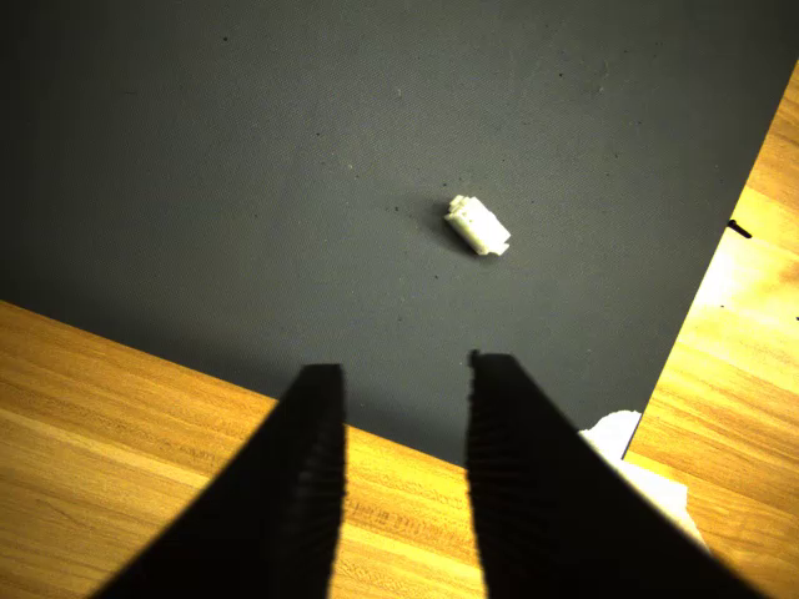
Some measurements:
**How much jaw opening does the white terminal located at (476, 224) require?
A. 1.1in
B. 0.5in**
B. 0.5in

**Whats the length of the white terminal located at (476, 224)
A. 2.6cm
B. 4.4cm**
A. 2.6cm

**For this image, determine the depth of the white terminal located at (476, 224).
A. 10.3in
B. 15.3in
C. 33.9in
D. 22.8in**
A. 10.3in

